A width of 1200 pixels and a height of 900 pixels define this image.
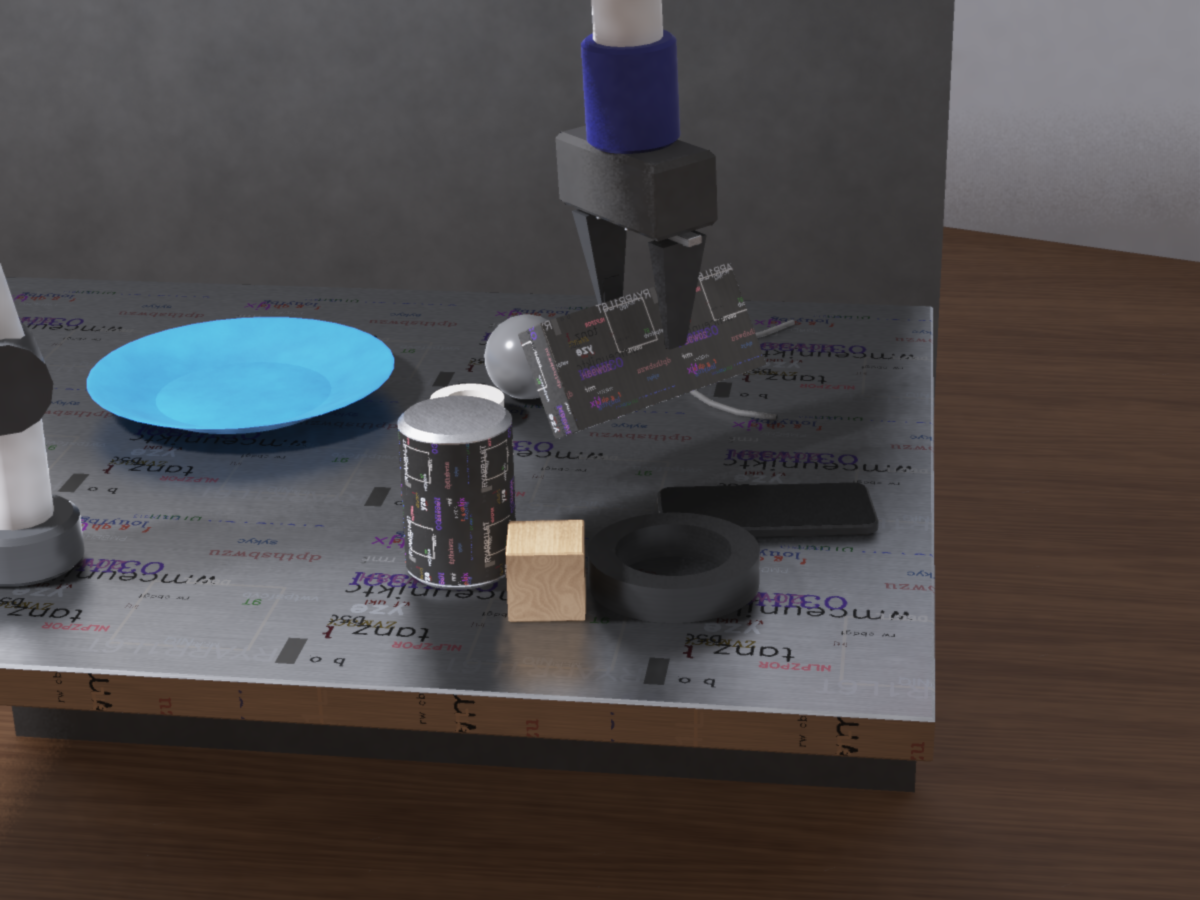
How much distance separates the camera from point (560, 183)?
152.4cm

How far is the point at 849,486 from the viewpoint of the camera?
1.50 meters

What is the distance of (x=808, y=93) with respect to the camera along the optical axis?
6.628ft

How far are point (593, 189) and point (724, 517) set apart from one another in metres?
0.25

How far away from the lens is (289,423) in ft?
5.32

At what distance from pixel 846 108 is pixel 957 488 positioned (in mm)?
1114

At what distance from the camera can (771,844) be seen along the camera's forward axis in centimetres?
222.5

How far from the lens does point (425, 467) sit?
53.17 inches

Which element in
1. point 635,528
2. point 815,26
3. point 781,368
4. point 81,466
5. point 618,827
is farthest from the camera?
point 618,827

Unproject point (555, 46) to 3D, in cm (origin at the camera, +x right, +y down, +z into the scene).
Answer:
(-4.3, -38.7, 203.6)

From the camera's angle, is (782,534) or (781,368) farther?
(781,368)

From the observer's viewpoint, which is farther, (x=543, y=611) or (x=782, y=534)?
(x=782, y=534)

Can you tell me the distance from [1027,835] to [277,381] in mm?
992

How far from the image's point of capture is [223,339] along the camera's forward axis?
1775mm

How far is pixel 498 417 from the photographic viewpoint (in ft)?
4.48

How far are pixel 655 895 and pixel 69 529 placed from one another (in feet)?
3.06

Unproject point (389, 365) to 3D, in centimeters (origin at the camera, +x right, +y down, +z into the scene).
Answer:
(-16.7, -6.7, 168.9)
